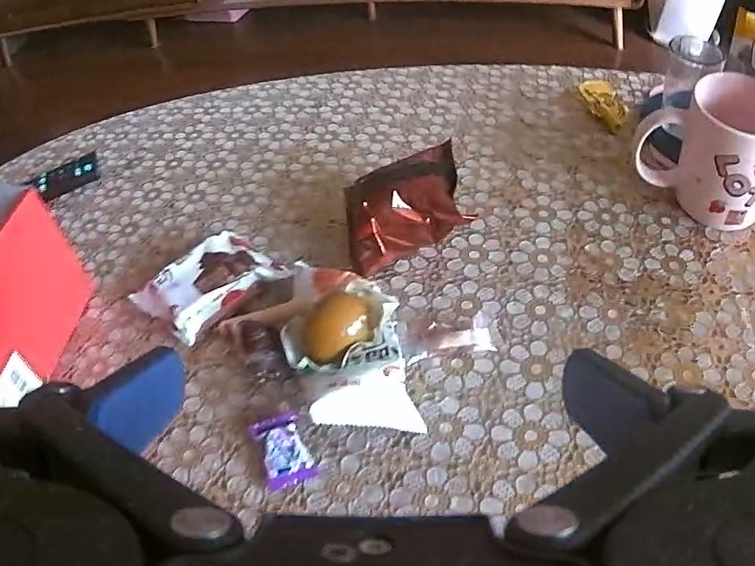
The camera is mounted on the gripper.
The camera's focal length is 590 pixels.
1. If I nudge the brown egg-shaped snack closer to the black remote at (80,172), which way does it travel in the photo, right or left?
left
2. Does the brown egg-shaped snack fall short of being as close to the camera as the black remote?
no
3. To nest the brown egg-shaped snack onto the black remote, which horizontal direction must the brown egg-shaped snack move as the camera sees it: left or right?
left
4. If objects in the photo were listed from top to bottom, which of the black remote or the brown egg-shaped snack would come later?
the brown egg-shaped snack
